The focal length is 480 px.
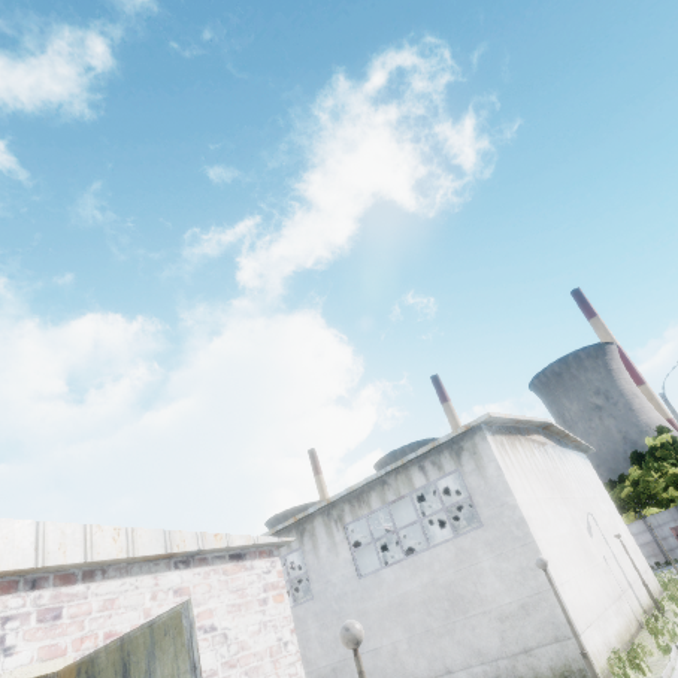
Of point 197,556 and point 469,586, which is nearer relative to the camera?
point 197,556

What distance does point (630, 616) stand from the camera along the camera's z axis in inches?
698

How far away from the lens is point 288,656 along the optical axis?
24.2 ft

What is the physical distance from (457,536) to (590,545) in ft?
22.6

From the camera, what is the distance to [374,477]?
18.3m

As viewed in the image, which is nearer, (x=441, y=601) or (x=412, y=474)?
(x=441, y=601)

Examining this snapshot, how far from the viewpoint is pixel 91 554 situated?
19.4 ft

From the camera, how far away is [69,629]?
5.53m

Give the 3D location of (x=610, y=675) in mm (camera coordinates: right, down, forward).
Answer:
(7833, 9797, 13141)

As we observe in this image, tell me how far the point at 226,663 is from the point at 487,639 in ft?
37.3

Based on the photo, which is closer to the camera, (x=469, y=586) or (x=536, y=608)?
(x=536, y=608)

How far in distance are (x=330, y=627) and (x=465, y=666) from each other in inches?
219

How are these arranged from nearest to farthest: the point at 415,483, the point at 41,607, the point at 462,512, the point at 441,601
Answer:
the point at 41,607 → the point at 441,601 → the point at 415,483 → the point at 462,512

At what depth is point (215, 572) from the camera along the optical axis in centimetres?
726

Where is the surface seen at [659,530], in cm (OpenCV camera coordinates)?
(2700, 1643, 3843)

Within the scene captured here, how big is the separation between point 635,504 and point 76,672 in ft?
166

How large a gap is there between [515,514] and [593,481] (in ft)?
46.7

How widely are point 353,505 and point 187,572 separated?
42.3 ft

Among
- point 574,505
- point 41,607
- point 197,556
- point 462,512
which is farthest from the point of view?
point 462,512

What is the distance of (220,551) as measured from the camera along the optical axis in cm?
749

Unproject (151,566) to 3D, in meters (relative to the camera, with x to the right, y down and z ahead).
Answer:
(-2.54, 3.17, 6.60)

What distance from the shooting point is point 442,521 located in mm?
33049

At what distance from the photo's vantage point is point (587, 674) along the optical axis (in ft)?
41.9
